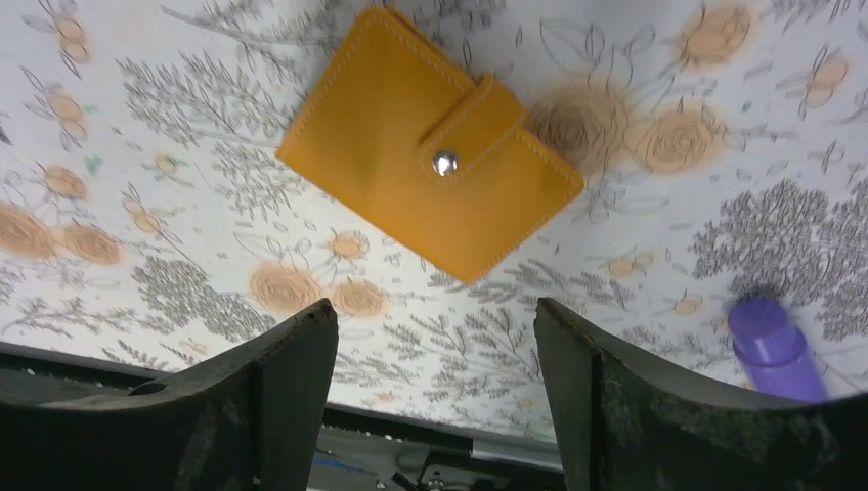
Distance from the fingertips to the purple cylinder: 17.1 centimetres.
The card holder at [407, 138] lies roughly 6.3 centimetres from the fingertips.
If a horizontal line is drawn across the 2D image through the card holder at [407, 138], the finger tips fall below it.
